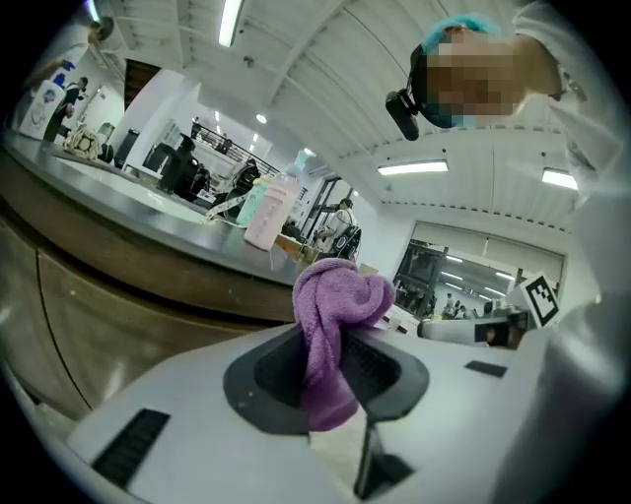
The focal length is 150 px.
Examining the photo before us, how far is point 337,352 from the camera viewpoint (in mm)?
88

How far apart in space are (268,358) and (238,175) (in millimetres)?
2156

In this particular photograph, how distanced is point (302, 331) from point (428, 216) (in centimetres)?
418.0

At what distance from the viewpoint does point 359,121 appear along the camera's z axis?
184.7cm

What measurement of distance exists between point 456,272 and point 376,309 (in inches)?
153.45

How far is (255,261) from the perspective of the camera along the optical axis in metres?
0.157

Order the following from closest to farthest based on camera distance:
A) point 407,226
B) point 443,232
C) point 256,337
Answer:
point 256,337, point 443,232, point 407,226

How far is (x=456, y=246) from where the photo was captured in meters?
2.631

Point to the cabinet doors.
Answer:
(108, 325)

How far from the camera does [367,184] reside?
11.738 ft

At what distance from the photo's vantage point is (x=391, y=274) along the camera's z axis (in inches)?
136.37

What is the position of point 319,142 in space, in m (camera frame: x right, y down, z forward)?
(0.005, -2.287, 2.671)

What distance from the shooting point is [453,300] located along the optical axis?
250.1 centimetres

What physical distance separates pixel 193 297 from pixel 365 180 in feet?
13.191

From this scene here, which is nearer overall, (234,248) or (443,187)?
(234,248)

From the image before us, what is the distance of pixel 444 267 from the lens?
9.166 ft

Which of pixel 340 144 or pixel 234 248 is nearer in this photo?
pixel 234 248

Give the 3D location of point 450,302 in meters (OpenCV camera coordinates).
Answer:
(2.827, 1.096, 2.532)
